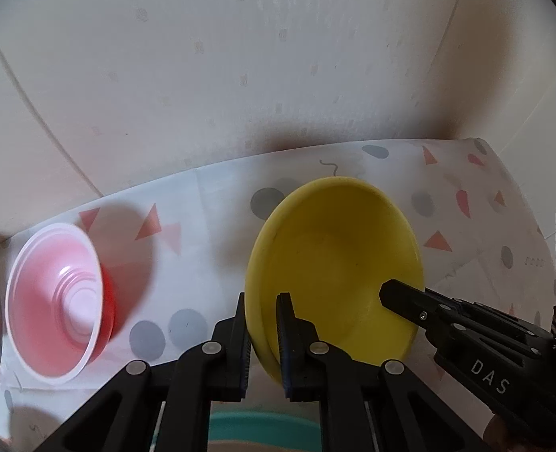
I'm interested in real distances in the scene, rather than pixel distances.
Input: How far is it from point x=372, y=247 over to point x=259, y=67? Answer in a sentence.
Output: Taking depth into account, point x=372, y=247 and point x=259, y=67 are 144 mm apart.
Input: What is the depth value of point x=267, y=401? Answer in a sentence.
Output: Relative to the camera, point x=267, y=401 sits at a depth of 133 mm.
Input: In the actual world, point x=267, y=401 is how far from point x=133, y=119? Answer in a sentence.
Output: Point x=133, y=119 lies at a distance from point x=267, y=401 of about 218 mm.
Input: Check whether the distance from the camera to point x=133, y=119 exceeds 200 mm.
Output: No.
